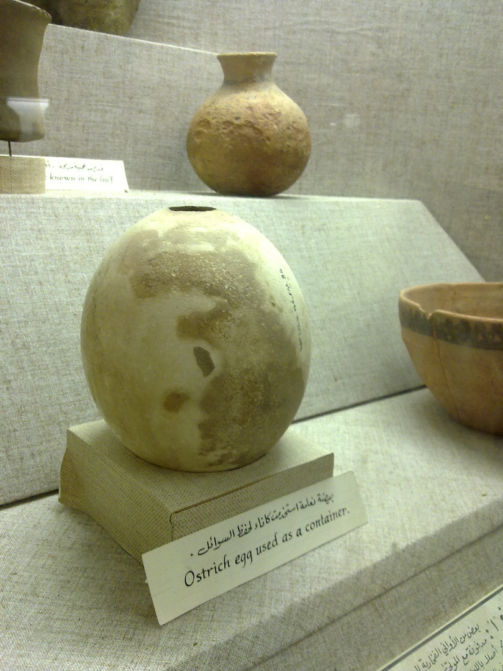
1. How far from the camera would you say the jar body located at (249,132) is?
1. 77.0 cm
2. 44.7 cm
1
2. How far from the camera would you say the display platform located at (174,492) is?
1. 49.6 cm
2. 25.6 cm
1
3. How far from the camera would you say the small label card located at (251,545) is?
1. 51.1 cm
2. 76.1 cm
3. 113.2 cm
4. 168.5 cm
1
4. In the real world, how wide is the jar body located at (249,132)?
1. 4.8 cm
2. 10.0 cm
2
